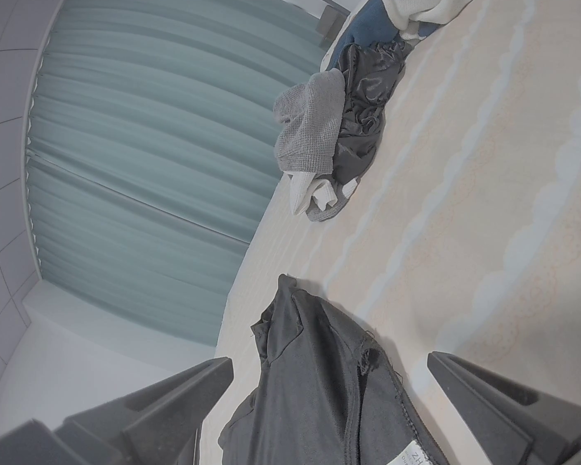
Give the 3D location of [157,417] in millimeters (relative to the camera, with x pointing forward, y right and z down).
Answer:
(43, -40, 50)

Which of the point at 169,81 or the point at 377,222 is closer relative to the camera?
the point at 377,222

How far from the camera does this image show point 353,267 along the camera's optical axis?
20.8 cm

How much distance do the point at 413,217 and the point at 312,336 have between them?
14.3 cm

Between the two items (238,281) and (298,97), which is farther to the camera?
(238,281)

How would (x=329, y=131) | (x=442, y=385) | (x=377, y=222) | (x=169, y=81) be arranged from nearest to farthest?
1. (x=442, y=385)
2. (x=377, y=222)
3. (x=329, y=131)
4. (x=169, y=81)

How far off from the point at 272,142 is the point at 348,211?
1369mm

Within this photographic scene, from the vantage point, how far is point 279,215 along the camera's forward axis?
2.530 feet

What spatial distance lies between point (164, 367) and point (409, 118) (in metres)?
2.863

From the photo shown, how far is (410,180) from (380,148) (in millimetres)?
99

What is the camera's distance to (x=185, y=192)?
5.226 feet

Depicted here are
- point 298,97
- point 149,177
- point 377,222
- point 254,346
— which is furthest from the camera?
point 149,177

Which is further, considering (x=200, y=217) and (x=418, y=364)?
(x=200, y=217)

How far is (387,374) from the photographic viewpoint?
0.113 meters

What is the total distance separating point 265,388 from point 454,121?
399mm

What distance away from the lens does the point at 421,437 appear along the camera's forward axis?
6.9 centimetres

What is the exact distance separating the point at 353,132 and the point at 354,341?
0.782 feet

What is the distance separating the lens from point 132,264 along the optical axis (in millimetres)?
1804

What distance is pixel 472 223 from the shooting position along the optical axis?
101 millimetres

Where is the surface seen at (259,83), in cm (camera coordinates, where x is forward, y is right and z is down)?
(131.8, -23.6, -101.4)

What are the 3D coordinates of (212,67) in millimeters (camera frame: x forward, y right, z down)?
(1244, -562, -1112)

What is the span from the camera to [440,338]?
93 millimetres

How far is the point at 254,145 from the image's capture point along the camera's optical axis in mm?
1486
